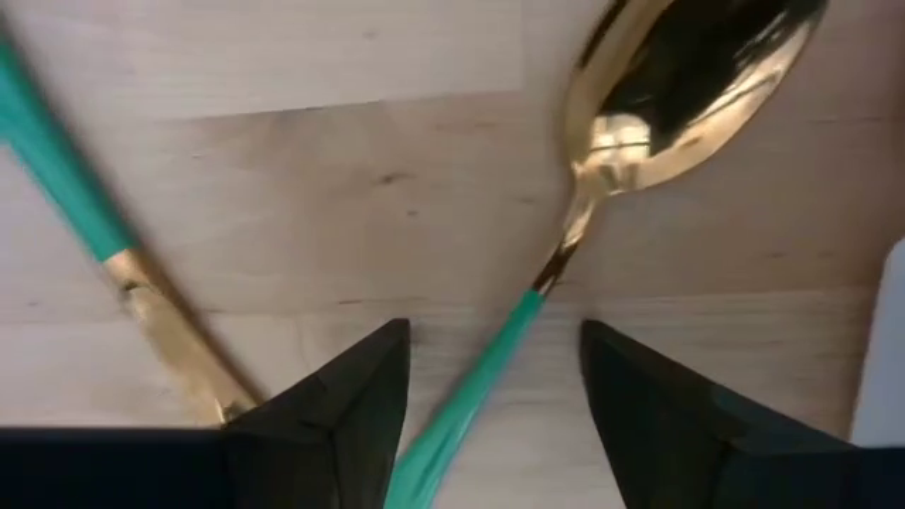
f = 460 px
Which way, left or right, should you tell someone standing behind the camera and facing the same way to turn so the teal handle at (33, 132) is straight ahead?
left
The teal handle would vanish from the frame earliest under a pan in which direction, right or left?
right
